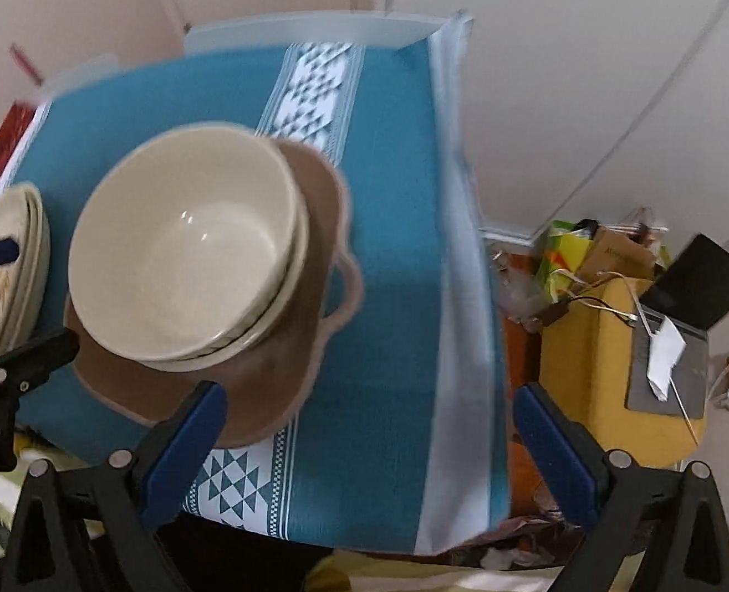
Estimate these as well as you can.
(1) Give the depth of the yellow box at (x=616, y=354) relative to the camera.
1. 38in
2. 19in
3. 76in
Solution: 2
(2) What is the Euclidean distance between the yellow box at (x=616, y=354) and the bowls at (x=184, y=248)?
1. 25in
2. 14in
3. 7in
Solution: 1
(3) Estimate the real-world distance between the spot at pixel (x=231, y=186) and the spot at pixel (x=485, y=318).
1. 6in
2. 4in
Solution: 1
